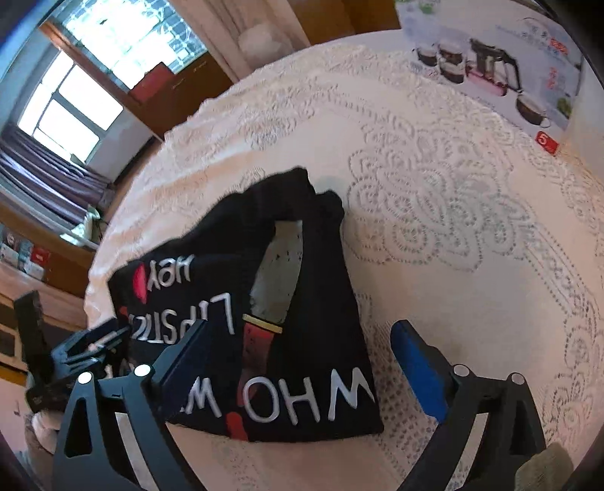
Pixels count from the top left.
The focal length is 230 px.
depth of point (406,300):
4.7in
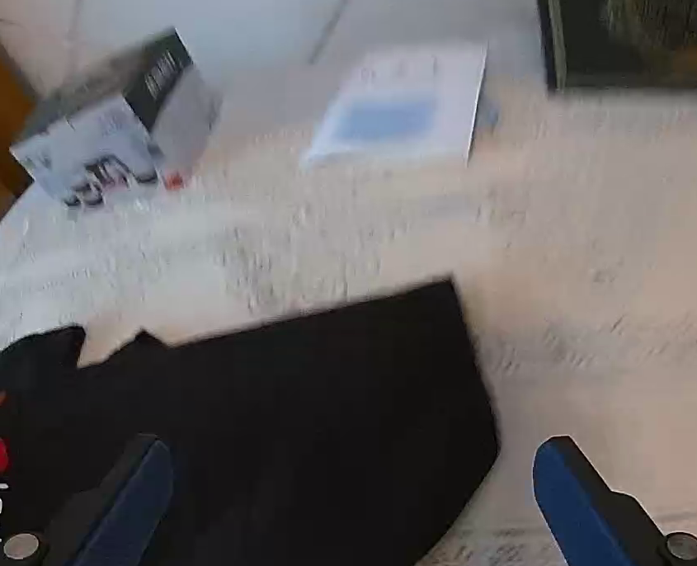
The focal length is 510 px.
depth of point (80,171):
20.4in
